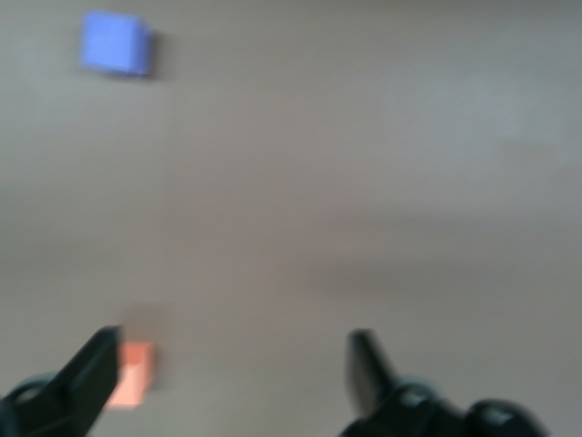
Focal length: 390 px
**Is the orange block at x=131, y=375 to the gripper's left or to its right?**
Left, I think.

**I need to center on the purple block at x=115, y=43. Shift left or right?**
Left, as far as I can tell.

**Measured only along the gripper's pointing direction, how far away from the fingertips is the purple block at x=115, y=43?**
About 31.8 cm.

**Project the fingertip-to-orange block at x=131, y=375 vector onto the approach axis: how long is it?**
The orange block at x=131, y=375 is 34.7 cm ahead.

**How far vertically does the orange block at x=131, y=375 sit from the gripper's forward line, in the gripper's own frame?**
22.7 cm down.

